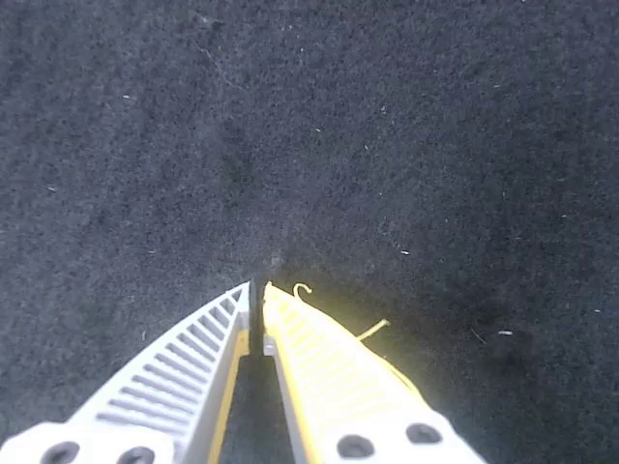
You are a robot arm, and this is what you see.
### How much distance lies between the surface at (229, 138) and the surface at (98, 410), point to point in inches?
3.3 inches.

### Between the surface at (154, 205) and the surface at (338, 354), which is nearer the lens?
The surface at (338, 354).

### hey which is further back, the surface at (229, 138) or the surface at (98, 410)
The surface at (229, 138).

